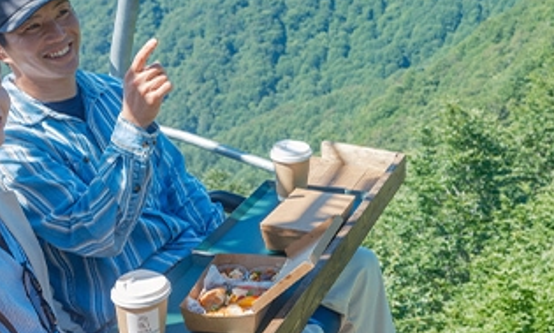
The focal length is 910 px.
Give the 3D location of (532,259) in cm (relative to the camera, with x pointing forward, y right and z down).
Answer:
(1778, 509, 186)

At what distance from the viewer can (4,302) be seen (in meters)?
2.30

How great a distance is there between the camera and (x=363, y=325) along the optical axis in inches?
118

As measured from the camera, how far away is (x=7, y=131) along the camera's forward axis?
2.62 metres

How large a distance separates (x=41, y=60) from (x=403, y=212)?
73.9 feet

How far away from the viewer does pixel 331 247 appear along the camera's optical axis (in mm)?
2438

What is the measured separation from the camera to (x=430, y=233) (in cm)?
2411

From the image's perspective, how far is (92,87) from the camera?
300 centimetres

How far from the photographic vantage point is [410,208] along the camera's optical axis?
24.5 metres

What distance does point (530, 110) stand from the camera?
33130 mm

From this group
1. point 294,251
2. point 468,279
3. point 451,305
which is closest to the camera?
point 294,251

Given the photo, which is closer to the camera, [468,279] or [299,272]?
[299,272]

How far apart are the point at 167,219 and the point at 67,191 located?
50 cm

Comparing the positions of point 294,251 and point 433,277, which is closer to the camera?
point 294,251

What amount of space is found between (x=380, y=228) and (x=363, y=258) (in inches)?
949

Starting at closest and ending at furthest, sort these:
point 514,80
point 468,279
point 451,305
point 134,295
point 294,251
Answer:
point 134,295 → point 294,251 → point 451,305 → point 468,279 → point 514,80

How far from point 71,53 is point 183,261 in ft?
2.53

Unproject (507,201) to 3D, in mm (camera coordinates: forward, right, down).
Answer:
(24299, 6259, 952)

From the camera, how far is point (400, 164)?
3.01 m

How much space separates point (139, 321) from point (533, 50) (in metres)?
61.8

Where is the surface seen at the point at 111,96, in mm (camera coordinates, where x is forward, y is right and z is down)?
(3047, -534, -226)

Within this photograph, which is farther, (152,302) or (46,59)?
(46,59)

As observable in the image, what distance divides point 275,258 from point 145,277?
41 cm
